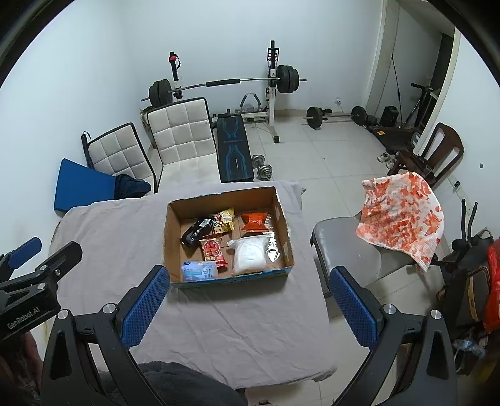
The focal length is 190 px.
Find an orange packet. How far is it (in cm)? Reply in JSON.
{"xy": [255, 222], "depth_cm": 58.4}
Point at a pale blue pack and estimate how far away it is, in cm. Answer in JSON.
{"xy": [198, 271], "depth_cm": 50.1}
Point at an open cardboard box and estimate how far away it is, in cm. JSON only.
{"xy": [283, 219], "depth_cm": 53.5}
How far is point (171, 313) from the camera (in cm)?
48.9
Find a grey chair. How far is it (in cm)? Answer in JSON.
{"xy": [347, 250], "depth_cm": 88.6}
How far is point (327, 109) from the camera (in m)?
2.269
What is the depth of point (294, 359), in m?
0.405
